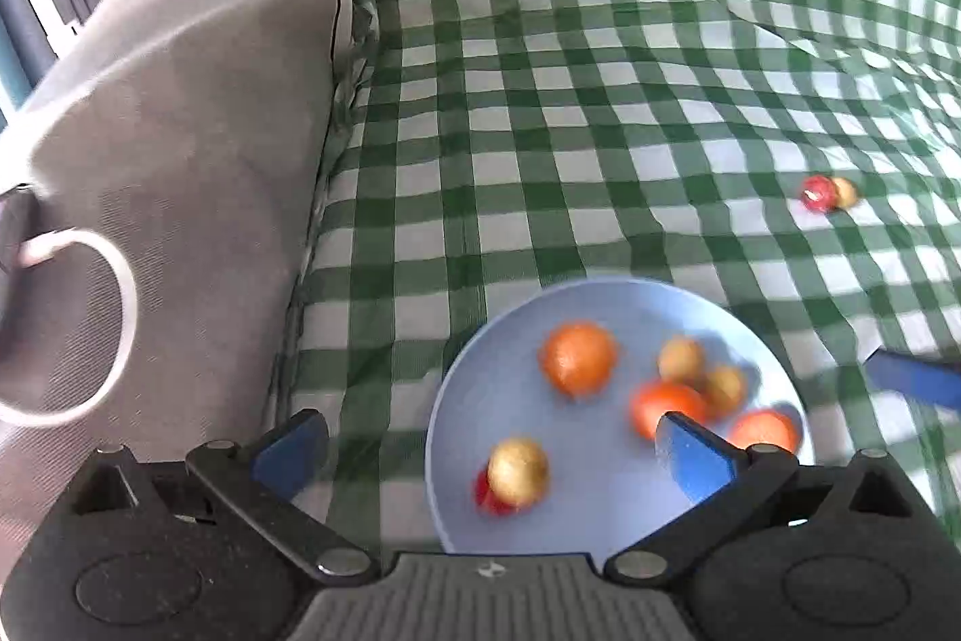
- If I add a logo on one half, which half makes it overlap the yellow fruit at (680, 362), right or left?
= right
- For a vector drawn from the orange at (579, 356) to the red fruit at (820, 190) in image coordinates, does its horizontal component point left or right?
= right
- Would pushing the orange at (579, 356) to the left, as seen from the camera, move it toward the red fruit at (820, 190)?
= no
